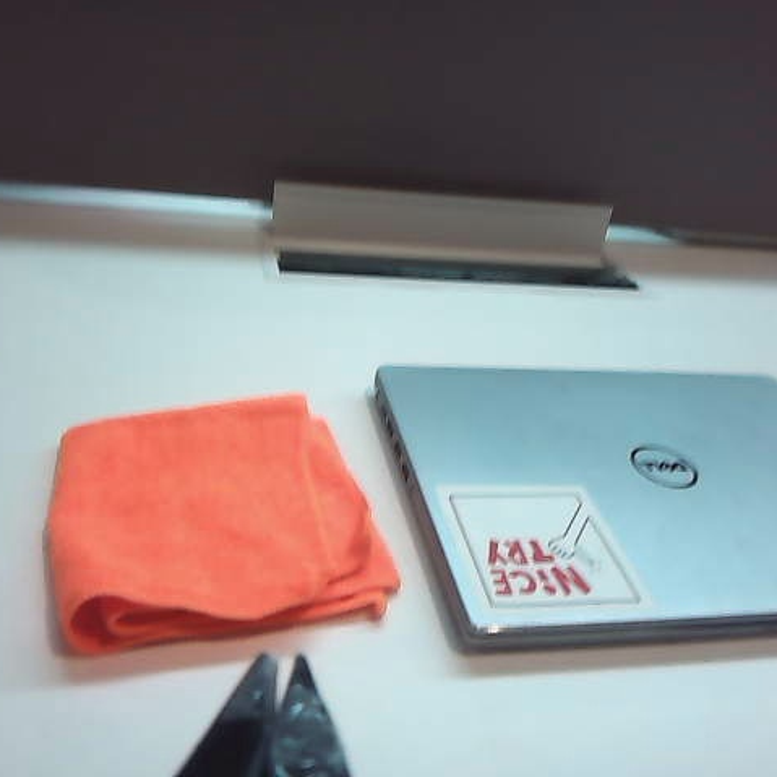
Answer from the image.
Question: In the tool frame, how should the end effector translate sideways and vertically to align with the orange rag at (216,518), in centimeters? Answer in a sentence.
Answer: The sideways and vertical offset from the gripper's axis to the orange rag at (216,518) is 6 centimeters to the left and 16 centimeters down.

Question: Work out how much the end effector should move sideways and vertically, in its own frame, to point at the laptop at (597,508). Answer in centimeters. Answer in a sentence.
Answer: The in-plane displacement from the gripper axis to the laptop at (597,508) amounts to 14 centimeters to the right and 18 centimeters down.

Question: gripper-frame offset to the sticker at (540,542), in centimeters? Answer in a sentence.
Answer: In the end effector's own frame, reaching the sticker at (540,542) takes a move of 10 centimeters to the right, 18 centimeters down and 23 centimeters forward.

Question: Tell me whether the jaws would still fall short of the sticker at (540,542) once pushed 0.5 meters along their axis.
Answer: Nope.

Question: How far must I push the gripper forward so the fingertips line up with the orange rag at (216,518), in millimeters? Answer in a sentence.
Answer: The remaining forward travel before the fingers are even with the orange rag at (216,518) is 234 millimeters.

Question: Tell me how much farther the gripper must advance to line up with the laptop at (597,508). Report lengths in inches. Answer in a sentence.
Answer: Measured along the approach axis, the fingertips are short of the laptop at (597,508) by 10 inches.

